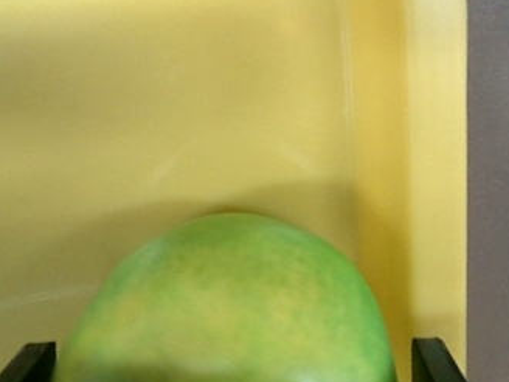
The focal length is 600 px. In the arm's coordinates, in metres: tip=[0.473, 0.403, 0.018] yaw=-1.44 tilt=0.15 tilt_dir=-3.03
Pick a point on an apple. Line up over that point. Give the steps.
Apple: pixel (225, 375)
Where the gripper would land: (239, 314)
Offset right in the picture: about 0.002 m
Offset up in the picture: about 0.029 m (measured parallel to the ground, though from here the point appears below the landing spot)
Picture right, in the arm's axes = (cos(yaw), sin(yaw)) = (cos(-1.44), sin(-1.44)) = (0.130, -0.991)
Picture up, in the arm's axes = (-sin(yaw), cos(yaw)) = (0.991, 0.130)
Move = offset right * picture right + offset up * picture up = 0.002 * (0.130, -0.991) + 0.029 * (0.991, 0.130) = (0.029, 0.002) m
New position = tip + move = (0.473, 0.403) + (0.029, 0.002) = (0.502, 0.405) m
Length of the move = sqrt(0.029^2 + 0.002^2) = 0.029 m
Already lined up (within 0.02 m)? 0.029 >= 0.02, so no
